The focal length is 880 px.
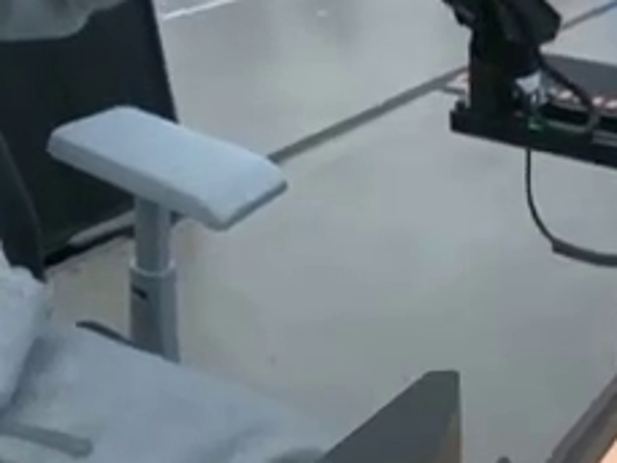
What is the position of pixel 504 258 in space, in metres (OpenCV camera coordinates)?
(0.473, 0.065, 2.081)

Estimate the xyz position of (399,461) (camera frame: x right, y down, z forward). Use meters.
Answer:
(0.008, 0.020, 0.077)

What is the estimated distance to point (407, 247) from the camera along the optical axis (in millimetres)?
2177

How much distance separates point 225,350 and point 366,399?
34.7 centimetres

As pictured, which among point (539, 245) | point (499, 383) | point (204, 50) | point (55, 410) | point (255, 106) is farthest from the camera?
point (204, 50)

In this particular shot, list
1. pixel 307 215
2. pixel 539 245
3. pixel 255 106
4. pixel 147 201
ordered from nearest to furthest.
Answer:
1. pixel 147 201
2. pixel 539 245
3. pixel 307 215
4. pixel 255 106

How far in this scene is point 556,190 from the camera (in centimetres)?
225.6

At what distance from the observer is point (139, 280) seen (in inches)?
42.26

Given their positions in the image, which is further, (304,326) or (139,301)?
(304,326)

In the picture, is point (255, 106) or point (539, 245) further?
point (255, 106)

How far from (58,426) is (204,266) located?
1515 millimetres

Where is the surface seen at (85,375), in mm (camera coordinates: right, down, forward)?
(-173, 116, 759)

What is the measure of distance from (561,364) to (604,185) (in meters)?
0.741

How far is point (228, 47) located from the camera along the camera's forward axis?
149.76 inches

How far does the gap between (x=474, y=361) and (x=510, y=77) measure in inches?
44.78

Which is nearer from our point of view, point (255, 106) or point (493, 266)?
point (493, 266)

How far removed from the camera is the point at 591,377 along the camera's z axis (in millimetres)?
1641

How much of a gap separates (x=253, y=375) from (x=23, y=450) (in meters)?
1.136

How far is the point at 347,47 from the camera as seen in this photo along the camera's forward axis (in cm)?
368.4

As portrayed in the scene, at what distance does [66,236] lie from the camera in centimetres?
236.4

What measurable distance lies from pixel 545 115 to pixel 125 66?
5.533 ft

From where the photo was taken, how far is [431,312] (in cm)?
190.8

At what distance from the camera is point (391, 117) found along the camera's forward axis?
294.5 centimetres
